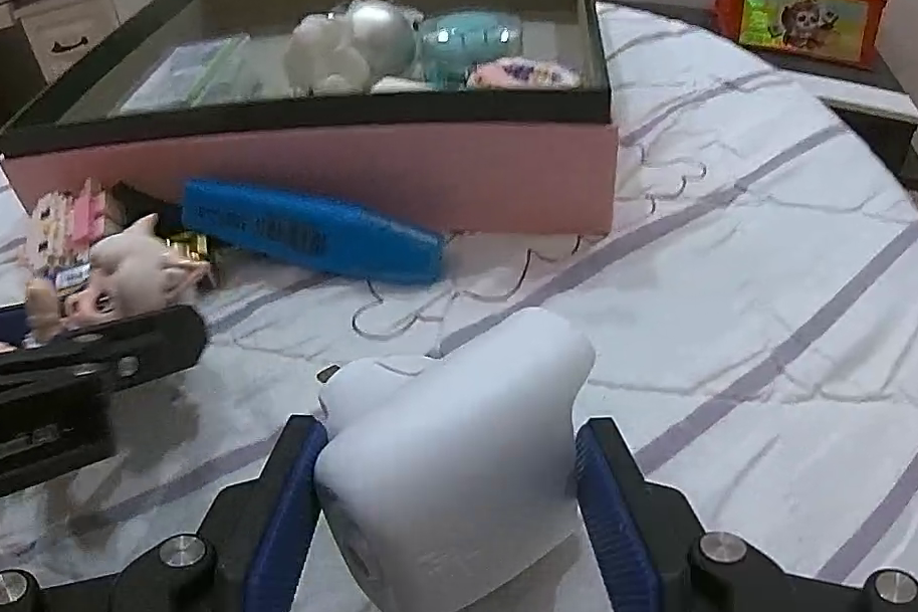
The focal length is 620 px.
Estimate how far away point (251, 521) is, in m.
0.081
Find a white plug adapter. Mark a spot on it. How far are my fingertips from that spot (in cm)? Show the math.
Where the fingertips would meet: pixel (452, 450), depth ≈ 12.9 cm
White plug adapter: pixel (460, 475), depth ≈ 9.8 cm
Forward = object depth - fingertip depth = 9.8 - 12.9 = -3.1 cm
Right of the fingertips ≈ 0.1 cm
Down from the fingertips ≈ -0.4 cm
Total distance = √(forward² + right² + down²) = √((-3.1)² + 0.1² + (-0.4)²) = 3.1 cm
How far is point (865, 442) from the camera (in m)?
0.147
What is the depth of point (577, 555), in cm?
13.9
